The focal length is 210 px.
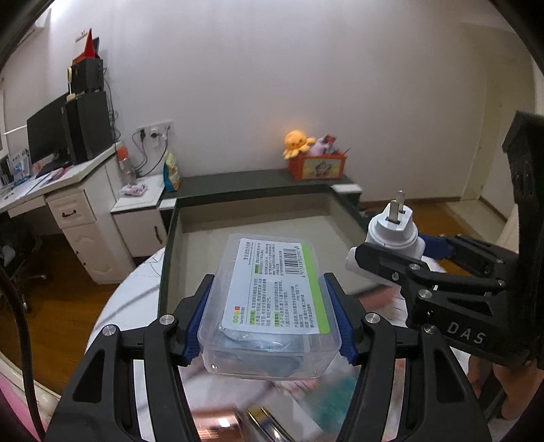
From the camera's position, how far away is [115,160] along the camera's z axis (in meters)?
0.922

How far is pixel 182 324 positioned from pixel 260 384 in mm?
138

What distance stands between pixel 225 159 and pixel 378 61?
4.251ft

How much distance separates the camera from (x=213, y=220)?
13.28 inches

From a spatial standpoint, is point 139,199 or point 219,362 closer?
point 219,362

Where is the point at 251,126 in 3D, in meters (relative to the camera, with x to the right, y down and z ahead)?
(-0.096, -0.578, 1.145)

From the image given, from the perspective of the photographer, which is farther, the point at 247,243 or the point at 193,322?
the point at 247,243

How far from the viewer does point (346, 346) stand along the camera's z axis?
70mm

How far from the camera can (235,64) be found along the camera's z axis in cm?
90.5

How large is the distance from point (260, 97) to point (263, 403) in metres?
1.275

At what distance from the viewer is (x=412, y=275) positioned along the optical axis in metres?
0.102

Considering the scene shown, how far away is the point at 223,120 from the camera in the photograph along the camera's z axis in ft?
3.585

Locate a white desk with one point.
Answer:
(68,190)

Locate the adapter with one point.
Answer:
(391, 235)

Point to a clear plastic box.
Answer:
(272,306)

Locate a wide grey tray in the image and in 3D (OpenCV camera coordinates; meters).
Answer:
[255,228], at (-0.019, 0.007, 0.344)

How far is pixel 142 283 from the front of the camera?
0.241 meters

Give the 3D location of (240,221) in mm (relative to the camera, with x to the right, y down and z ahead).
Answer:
(-45, -4, 348)

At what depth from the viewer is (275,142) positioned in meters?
1.233

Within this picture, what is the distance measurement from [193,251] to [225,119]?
1.032 m

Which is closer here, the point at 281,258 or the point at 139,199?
the point at 281,258
